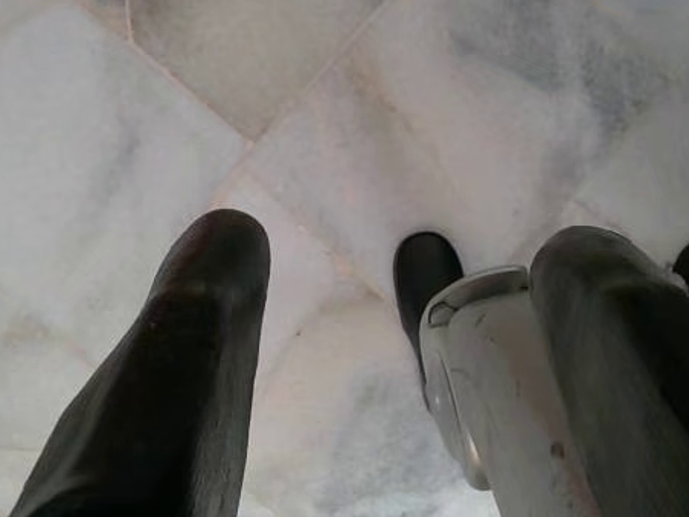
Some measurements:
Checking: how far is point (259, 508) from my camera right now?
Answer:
65.9 cm
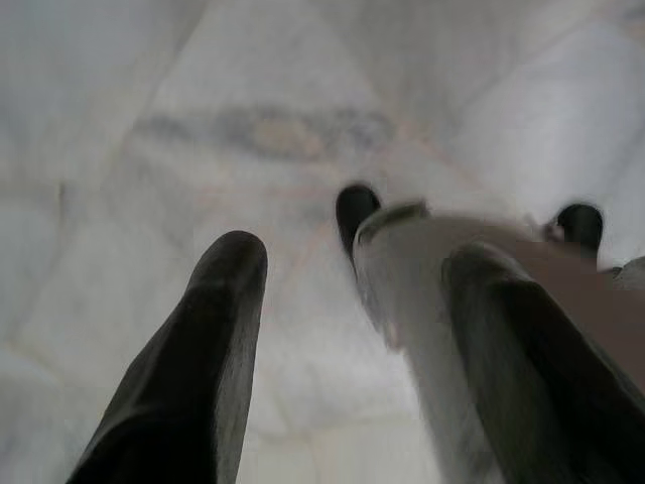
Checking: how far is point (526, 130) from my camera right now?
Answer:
59.5 cm
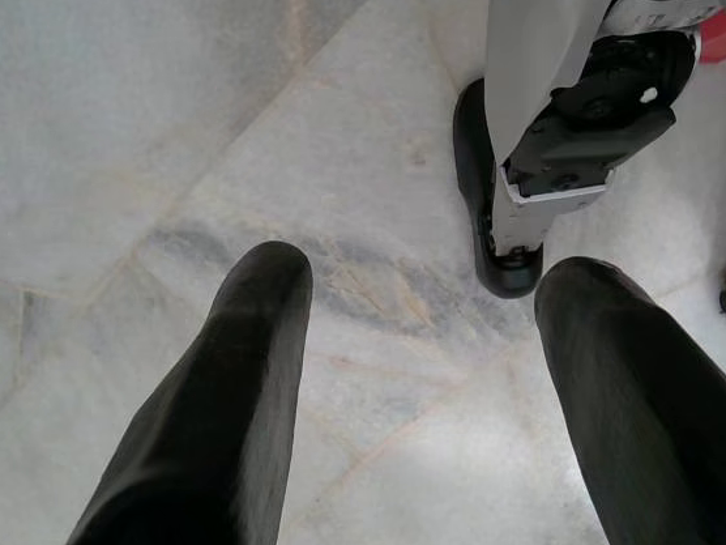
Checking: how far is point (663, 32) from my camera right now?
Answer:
17.8 cm
